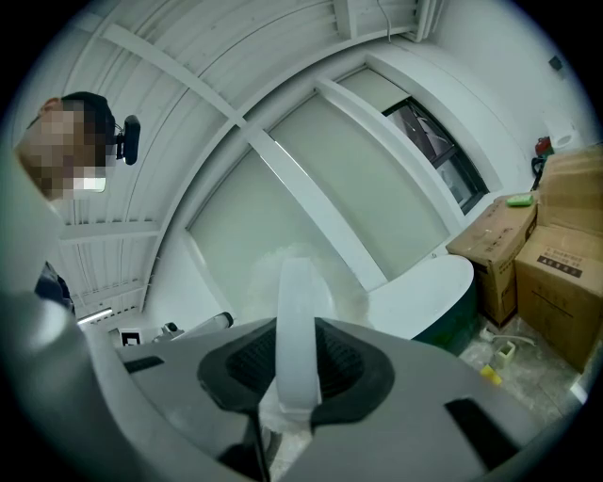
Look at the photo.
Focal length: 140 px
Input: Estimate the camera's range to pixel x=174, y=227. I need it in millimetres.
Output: around 1670 millimetres
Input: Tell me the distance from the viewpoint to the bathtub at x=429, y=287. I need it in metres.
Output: around 0.832 metres
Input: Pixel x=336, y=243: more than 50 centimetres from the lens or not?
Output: yes
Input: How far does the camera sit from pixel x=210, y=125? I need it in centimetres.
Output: around 110.4 centimetres
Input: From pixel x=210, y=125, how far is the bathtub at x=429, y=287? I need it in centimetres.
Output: around 252.4 centimetres
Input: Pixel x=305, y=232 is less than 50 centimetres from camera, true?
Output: no
